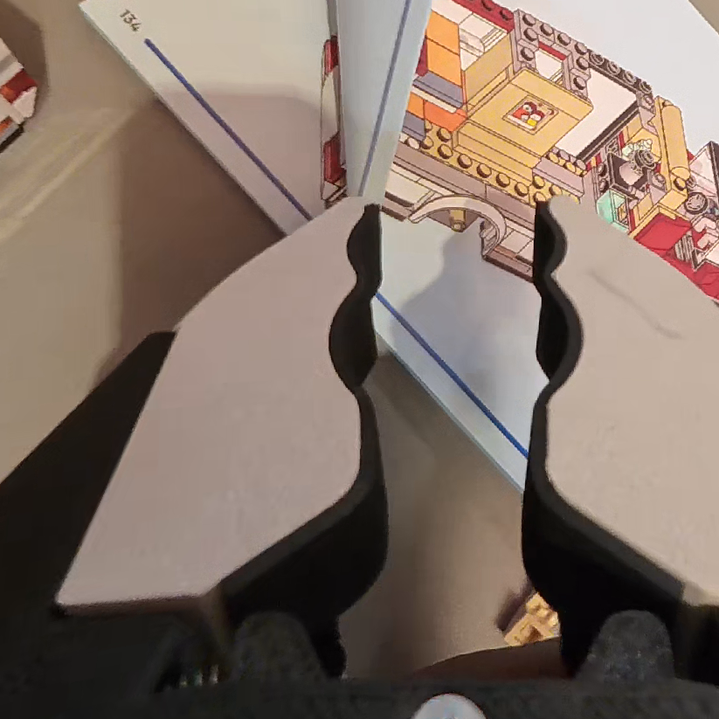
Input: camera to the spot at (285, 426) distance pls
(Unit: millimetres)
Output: 84 millimetres
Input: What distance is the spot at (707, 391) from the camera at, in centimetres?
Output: 8.0 centimetres
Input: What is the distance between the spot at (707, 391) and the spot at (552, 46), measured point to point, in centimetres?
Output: 12.2 centimetres
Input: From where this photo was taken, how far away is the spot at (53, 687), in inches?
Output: 2.6 inches
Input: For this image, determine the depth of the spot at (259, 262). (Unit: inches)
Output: 4.3 inches
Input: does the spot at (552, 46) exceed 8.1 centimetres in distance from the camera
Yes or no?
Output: yes
